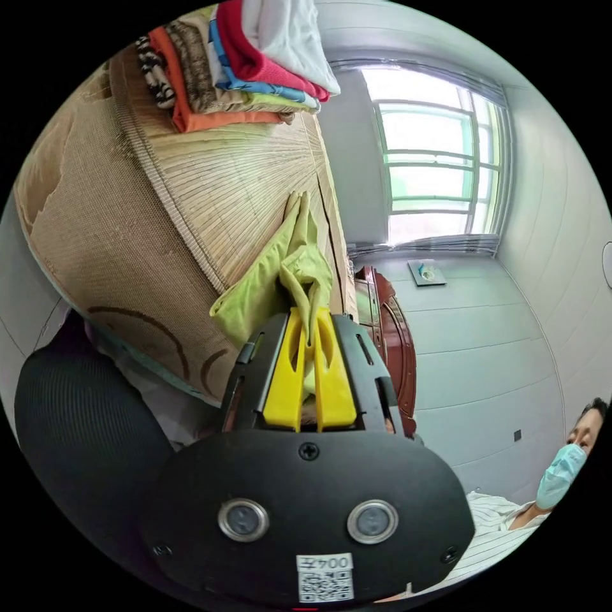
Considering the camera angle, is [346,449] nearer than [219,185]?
Yes

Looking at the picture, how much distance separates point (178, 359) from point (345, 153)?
2806 mm

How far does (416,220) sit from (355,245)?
124.5 centimetres

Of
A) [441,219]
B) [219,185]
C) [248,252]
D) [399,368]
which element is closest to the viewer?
[219,185]

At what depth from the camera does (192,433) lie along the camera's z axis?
0.747 metres

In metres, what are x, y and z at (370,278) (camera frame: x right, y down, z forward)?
(0.967, -0.524, 2.660)

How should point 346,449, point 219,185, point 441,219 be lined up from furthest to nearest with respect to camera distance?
1. point 441,219
2. point 219,185
3. point 346,449

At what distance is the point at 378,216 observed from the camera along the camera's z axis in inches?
100.05

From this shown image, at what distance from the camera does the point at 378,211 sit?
248.4 centimetres

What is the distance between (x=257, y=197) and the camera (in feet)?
0.870

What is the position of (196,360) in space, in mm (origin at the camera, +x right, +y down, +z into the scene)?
(-172, 74, 241)

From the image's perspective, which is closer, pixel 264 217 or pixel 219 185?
pixel 219 185

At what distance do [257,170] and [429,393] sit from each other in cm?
245.5

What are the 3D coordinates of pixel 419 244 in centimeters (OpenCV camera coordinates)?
(202.4, -123.3, 278.6)

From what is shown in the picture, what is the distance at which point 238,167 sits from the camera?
20.5 centimetres

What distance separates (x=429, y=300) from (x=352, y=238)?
1.627 meters

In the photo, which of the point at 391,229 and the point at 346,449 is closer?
the point at 346,449

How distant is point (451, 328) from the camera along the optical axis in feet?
6.845

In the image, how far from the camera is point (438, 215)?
248.1cm

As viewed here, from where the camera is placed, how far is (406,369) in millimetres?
1859

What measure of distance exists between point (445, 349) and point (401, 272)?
1522mm

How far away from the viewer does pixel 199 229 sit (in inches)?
5.96

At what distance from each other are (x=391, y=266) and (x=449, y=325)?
1.446 m
